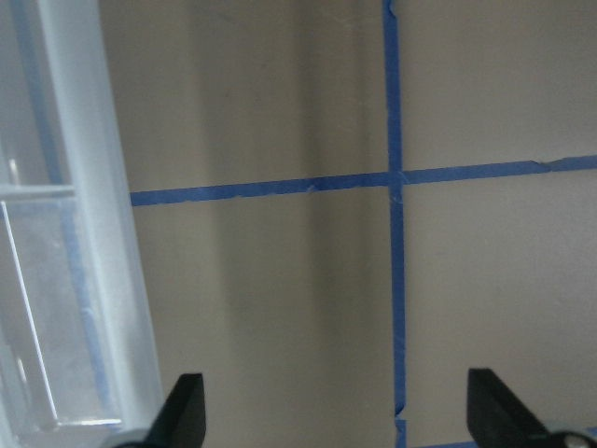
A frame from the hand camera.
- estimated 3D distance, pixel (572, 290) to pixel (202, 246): 292 millimeters
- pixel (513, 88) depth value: 302 millimeters
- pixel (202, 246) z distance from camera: 320 millimeters
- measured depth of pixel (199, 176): 307 millimeters
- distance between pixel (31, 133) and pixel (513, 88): 333 millimeters
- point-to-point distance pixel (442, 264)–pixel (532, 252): 70 millimeters
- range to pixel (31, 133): 292 millimeters
